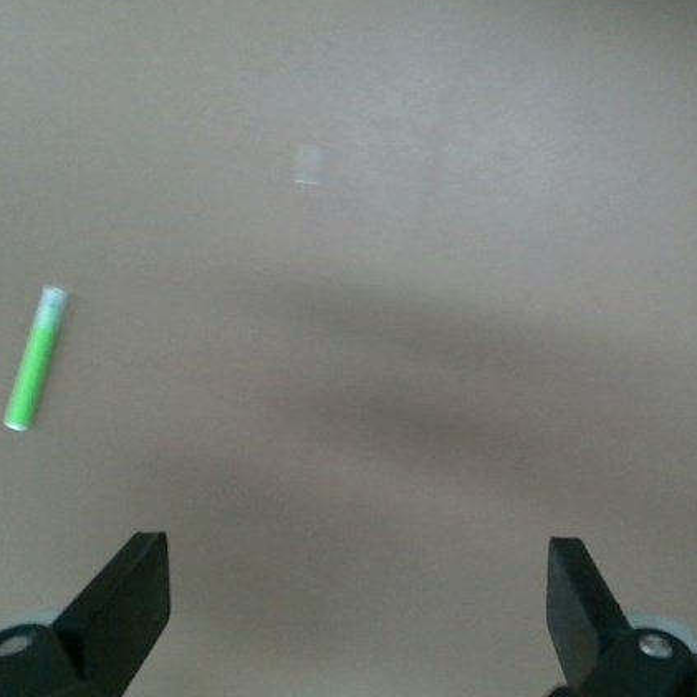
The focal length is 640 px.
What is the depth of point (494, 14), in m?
0.48
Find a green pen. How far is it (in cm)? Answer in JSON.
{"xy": [35, 358], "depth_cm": 54.9}
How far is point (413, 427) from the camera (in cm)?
53.8
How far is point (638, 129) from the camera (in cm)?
48.7
